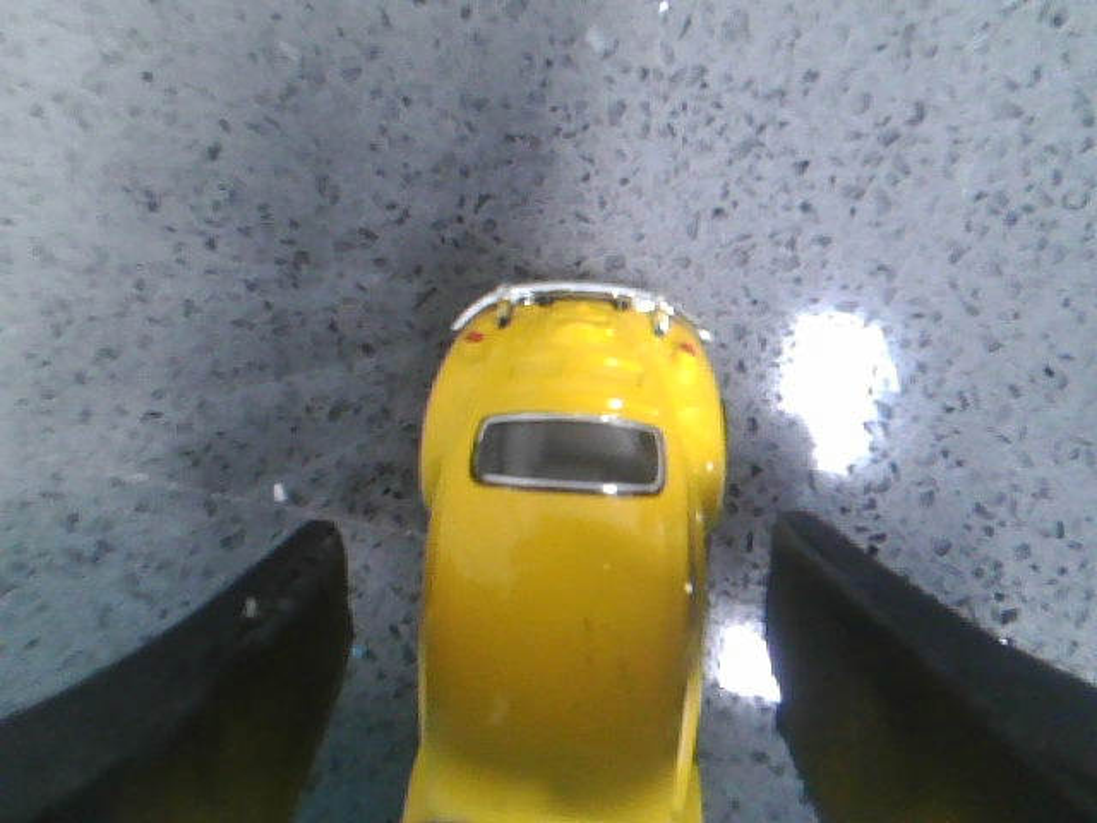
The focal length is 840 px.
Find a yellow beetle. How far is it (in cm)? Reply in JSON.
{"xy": [573, 453], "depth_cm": 11.4}
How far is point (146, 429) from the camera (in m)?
0.15
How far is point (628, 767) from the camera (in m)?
0.11
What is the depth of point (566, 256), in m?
0.14
